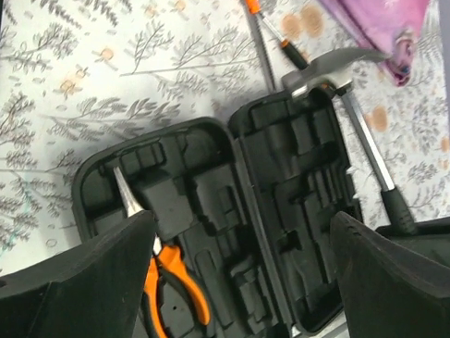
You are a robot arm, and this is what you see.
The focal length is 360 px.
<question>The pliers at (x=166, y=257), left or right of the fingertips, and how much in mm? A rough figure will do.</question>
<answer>It comes to 62 millimeters to the left.</answer>
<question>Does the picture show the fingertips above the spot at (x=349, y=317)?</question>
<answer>Yes.</answer>
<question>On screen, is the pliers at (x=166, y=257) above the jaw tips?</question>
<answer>No.</answer>
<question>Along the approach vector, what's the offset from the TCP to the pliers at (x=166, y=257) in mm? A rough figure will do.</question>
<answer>Close to 50 millimeters.</answer>
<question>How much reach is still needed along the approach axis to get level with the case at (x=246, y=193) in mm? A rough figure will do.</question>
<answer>Roughly 117 millimeters.</answer>
